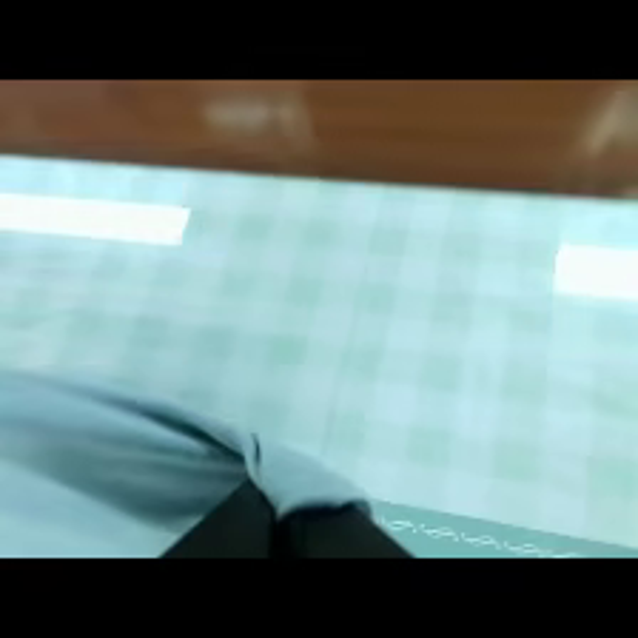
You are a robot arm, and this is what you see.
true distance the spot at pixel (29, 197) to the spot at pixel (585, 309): 68.0 cm
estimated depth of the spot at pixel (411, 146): 78.2 cm
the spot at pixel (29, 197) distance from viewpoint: 85.1 cm
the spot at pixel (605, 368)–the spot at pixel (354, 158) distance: 37.8 cm
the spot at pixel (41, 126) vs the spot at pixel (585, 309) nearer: The spot at pixel (585, 309)
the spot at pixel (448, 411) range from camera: 63.5 cm
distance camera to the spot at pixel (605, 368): 63.0 cm
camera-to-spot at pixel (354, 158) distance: 80.1 cm
